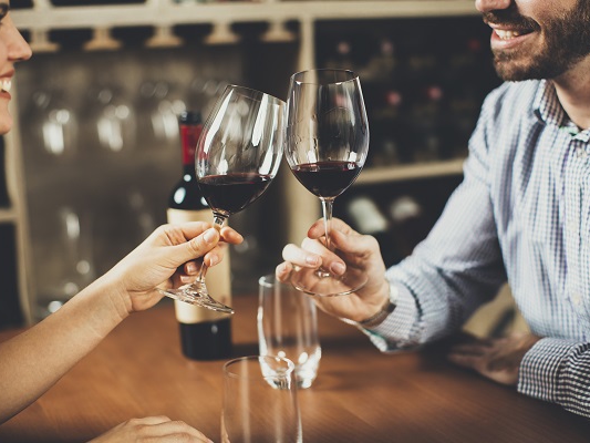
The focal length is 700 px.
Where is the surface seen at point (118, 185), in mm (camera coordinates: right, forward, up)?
(-601, 2404, 123)

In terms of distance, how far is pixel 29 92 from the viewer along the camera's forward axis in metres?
2.22

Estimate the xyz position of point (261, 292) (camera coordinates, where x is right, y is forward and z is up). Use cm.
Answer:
(-5, 113, -11)

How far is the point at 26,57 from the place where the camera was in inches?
38.7

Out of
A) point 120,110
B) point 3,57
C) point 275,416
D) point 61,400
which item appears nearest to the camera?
point 275,416

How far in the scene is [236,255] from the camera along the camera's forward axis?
2.51 meters

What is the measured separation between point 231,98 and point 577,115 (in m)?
0.71

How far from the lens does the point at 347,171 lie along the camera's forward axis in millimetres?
1030

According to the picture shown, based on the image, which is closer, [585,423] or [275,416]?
[275,416]

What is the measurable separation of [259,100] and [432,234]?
2.17 ft

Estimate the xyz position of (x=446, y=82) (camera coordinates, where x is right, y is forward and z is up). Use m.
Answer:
(0.55, 2.54, 0.50)

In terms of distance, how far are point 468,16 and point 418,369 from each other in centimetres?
174

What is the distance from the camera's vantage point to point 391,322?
1251 millimetres

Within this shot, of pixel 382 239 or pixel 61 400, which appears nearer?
pixel 61 400

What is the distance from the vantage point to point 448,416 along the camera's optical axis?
1014 mm

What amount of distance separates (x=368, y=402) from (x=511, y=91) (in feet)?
2.58

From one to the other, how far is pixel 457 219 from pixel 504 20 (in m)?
0.41

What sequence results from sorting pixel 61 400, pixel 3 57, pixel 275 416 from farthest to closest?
pixel 61 400 > pixel 3 57 > pixel 275 416

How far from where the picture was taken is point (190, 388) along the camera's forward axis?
1.13 metres

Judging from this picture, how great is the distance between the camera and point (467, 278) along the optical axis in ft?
4.80

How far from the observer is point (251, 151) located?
97 cm

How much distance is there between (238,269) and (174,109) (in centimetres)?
58
